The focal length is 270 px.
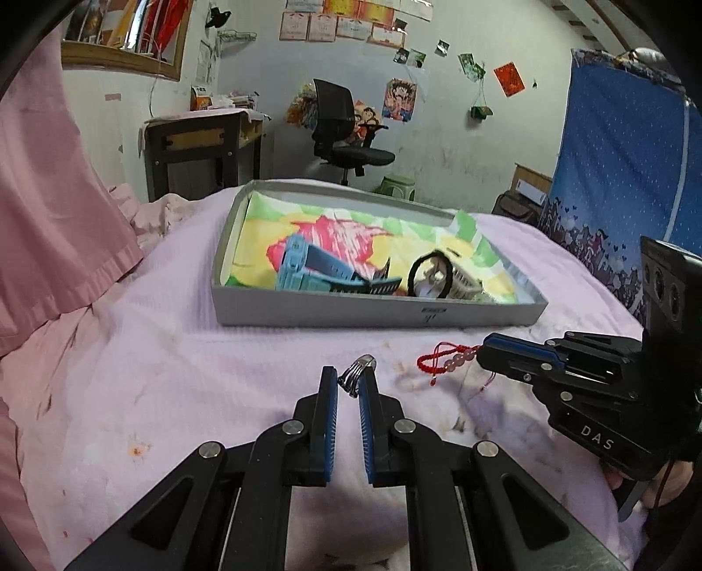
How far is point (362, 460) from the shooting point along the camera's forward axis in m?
0.116

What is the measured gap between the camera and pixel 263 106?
1517mm

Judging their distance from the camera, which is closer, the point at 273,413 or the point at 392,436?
the point at 392,436

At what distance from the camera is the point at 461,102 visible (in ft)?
5.562

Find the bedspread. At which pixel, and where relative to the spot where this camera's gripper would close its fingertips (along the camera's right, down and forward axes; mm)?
(131, 374), offset (-128, 5, -12)

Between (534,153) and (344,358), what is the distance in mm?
3242

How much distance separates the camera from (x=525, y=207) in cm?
127.0

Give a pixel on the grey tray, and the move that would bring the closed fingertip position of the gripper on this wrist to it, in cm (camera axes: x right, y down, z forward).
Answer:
(377, 314), offset (2.2, -2.9, 6.6)

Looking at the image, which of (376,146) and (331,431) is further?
(376,146)

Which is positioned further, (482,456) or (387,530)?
(387,530)

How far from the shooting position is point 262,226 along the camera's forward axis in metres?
0.294

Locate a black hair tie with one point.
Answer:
(432,274)

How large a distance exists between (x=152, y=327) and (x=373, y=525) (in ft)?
0.606

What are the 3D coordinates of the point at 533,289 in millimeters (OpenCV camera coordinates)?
(238, -22, 284)

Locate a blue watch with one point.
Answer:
(306, 268)

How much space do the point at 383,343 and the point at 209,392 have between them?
0.115 meters

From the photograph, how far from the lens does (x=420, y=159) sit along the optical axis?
2.026 meters

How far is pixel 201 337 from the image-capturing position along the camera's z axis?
0.163 meters

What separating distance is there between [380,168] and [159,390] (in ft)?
7.456

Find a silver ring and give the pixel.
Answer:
(356,374)

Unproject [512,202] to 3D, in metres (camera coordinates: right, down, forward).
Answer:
(1.016, -0.636, 1.347)

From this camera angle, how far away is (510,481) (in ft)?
0.167
